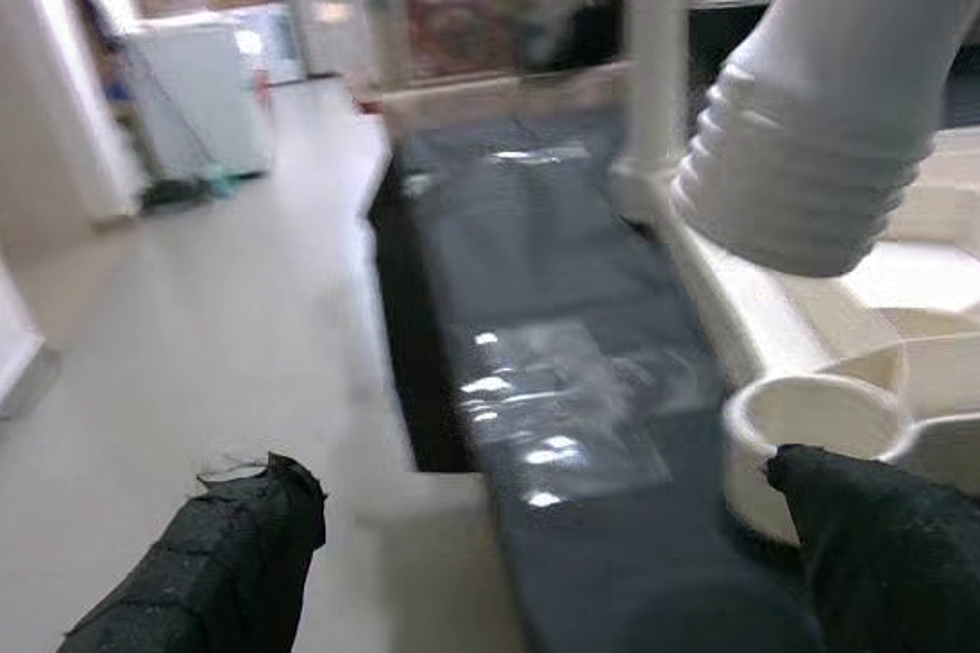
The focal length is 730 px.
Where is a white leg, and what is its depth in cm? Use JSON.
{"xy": [658, 20], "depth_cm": 43.0}
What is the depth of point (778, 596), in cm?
21.8
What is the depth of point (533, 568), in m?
0.241
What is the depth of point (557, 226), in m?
0.513
